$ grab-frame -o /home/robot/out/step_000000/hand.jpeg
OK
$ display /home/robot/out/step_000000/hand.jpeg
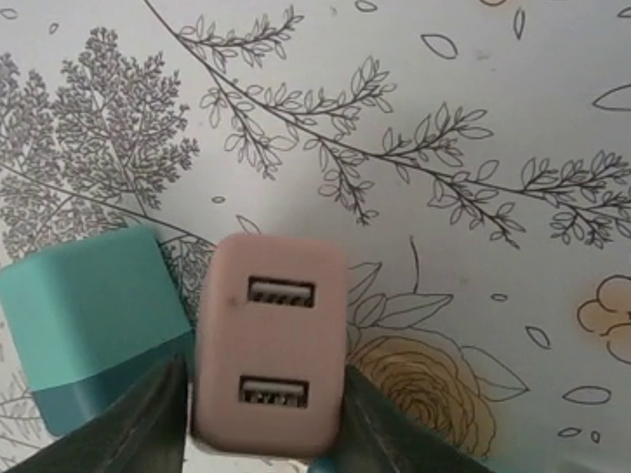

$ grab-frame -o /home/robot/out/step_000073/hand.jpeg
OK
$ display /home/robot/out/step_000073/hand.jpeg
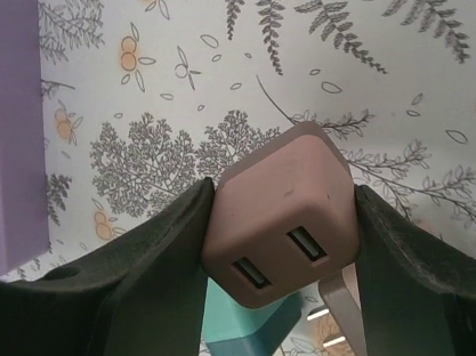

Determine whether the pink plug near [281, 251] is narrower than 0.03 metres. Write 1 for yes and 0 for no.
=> 0
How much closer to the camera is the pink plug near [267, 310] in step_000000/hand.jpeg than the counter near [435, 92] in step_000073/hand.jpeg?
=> 0.04 metres.
